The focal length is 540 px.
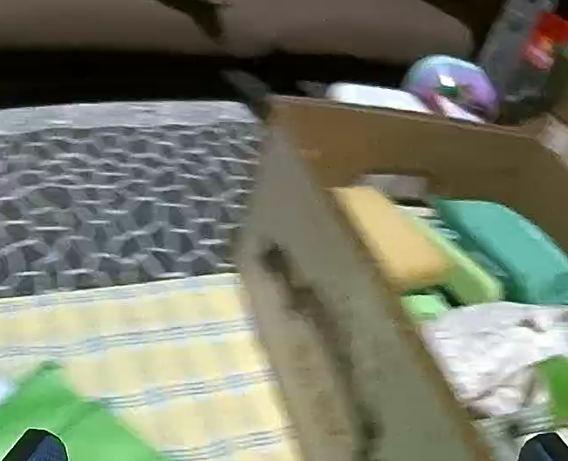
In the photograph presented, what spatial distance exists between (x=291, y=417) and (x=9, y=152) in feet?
1.22

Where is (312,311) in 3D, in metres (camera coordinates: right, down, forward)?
(0.017, 0.047, 0.310)

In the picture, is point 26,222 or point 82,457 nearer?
point 82,457

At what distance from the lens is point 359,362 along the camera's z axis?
10.33 inches

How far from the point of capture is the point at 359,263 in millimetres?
262

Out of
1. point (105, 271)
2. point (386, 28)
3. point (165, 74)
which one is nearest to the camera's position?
point (105, 271)

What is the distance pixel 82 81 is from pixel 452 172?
0.80 meters

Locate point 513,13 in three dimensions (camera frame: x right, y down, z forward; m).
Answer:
(0.870, -0.853, 1.825)

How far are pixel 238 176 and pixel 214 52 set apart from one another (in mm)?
600

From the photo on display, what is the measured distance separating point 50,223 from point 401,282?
0.29 meters

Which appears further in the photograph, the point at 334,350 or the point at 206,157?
the point at 206,157

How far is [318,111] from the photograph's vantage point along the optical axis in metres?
0.38

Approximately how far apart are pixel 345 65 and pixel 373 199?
3.091 feet

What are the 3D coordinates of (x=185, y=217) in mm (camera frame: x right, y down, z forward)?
(-88, -12, 480)

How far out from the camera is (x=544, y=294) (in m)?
0.37

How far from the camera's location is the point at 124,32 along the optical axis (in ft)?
3.09

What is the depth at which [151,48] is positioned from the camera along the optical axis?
3.233ft

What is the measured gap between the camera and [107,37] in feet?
3.06

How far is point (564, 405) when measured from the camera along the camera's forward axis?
232 millimetres

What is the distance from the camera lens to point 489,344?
0.961 ft

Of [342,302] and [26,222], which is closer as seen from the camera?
[342,302]

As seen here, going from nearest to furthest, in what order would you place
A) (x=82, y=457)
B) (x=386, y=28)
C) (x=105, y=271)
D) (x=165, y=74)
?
(x=82, y=457) → (x=105, y=271) → (x=165, y=74) → (x=386, y=28)

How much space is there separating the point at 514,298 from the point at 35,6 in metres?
0.91
